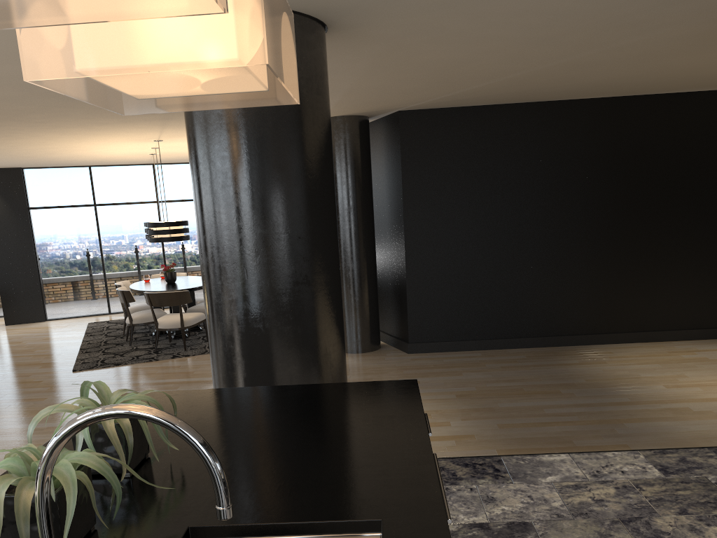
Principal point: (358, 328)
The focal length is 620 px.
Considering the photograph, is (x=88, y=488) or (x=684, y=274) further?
(x=684, y=274)

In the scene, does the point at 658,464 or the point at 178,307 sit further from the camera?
the point at 178,307

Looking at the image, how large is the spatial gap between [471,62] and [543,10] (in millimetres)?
1224

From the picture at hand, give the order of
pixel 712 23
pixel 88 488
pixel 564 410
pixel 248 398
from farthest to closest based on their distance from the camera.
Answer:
pixel 564 410, pixel 712 23, pixel 248 398, pixel 88 488

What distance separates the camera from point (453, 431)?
473 cm

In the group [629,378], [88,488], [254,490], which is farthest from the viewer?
[629,378]

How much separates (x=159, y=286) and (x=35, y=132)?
2645 millimetres

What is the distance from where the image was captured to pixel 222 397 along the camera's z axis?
228 centimetres

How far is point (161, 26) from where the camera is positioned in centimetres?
133

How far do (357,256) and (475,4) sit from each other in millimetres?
4099

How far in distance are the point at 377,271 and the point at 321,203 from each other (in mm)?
4479

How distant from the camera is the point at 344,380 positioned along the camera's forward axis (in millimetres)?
3820

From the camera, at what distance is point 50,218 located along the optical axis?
11138mm

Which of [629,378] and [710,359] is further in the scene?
[710,359]

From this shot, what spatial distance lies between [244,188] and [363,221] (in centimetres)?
408

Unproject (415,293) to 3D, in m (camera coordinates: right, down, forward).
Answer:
(0.66, -0.40, 7.15)

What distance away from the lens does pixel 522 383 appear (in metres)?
5.85

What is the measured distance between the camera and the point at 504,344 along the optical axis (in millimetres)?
7205

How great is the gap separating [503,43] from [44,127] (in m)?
4.88

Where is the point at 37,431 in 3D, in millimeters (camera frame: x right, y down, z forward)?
(-2755, 883, 5305)

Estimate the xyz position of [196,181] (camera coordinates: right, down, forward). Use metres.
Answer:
(-0.85, -0.77, 3.23)

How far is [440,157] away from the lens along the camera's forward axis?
22.4ft

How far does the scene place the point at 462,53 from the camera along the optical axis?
433cm
